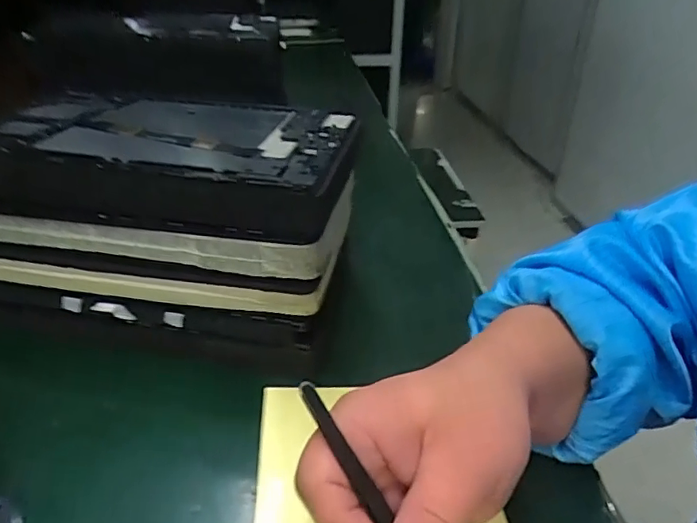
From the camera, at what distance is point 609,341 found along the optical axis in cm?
26.0

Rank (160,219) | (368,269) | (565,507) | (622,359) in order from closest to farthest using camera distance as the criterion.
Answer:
(622,359)
(160,219)
(565,507)
(368,269)

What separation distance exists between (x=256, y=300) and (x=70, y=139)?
6.27 inches

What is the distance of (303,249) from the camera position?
288 mm

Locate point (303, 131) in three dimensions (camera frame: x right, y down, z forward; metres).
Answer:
(-0.030, -0.086, 0.350)

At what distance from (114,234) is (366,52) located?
5.817 ft

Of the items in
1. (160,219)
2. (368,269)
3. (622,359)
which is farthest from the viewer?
(368,269)

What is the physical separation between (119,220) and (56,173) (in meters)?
0.04

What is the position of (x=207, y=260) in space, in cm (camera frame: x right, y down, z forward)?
(-8.0, -0.1, 29.7)

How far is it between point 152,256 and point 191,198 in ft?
0.16

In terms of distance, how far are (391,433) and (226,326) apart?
13.8 cm

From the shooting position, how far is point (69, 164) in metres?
0.29

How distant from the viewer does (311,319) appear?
31.4cm

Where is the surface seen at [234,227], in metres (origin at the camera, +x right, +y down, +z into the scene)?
(-0.063, -0.018, 0.287)

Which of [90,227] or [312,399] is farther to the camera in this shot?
[90,227]

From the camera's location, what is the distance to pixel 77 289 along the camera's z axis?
0.32 m

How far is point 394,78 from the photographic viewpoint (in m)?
1.82

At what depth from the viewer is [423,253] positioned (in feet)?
1.46

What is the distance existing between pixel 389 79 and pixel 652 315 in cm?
168.9

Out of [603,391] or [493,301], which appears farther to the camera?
[493,301]

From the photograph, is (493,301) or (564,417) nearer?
(564,417)

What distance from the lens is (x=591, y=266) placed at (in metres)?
0.29

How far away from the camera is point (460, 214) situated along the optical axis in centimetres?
141.0
